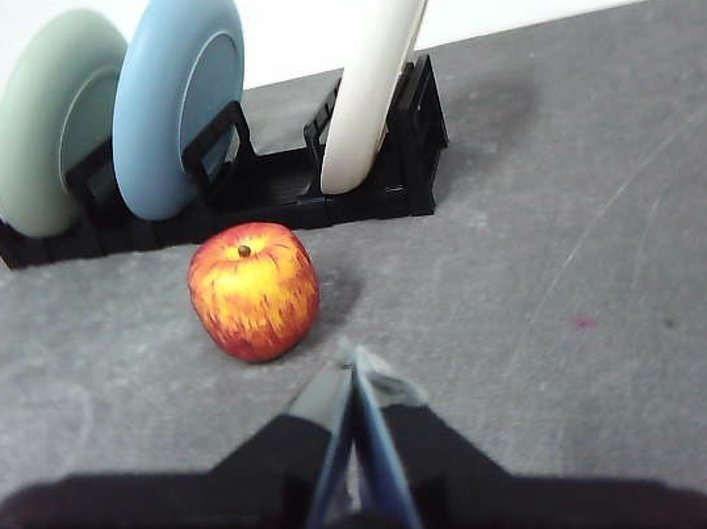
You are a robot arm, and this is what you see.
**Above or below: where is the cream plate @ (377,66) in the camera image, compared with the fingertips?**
The cream plate @ (377,66) appears above the fingertips in the camera image.

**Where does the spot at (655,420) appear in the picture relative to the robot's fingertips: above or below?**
The spot at (655,420) appears below the robot's fingertips in the picture.

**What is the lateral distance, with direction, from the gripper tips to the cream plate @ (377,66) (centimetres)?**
1.4 centimetres to the right.

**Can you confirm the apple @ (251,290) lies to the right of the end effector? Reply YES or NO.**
NO

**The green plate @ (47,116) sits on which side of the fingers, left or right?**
My answer: left.

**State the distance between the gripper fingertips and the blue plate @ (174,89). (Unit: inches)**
My estimate: 12.7 inches.

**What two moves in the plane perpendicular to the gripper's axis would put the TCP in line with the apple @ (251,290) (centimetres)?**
The gripper should go 5.3 centimetres to the left and 6.0 centimetres down.

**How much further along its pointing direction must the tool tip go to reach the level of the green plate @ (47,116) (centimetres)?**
Still 32.3 centimetres.

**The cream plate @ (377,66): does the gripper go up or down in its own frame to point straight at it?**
It's up.

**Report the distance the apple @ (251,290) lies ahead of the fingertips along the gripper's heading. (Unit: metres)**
Approx. 0.161 metres.

